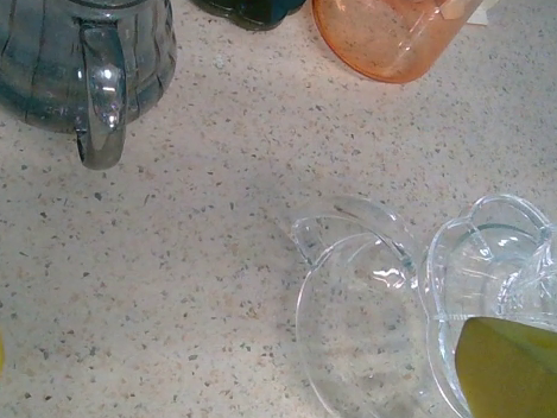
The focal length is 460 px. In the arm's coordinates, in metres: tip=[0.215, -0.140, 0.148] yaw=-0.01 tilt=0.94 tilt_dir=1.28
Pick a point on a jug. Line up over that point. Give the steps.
Jug: pixel (393, 2)
Where the gripper would land: (118, 358)
Offset right in the image ≈ 0.189 m
Offset up in the image ≈ 0.269 m
Image right, in the arm's axes = (cos(yaw), sin(yaw)) = (cos(-0.01), sin(-0.01)) = (1.000, -0.010)
Image up, in the arm's axes = (-sin(yaw), cos(yaw)) = (0.010, 1.000)
Move = offset right × image right + offset up × image up = 0.189 × (1.000, -0.010) + 0.269 × (0.010, 1.000) = (0.192, 0.267) m
Target = tip + move = (0.215, -0.140) + (0.192, 0.267) = (0.407, 0.127) m
Length of the move = √(0.192² + 0.267²) = 0.329 m
Lined up before the move (within 0.02 m)? 0.329 ≥ 0.02, so no
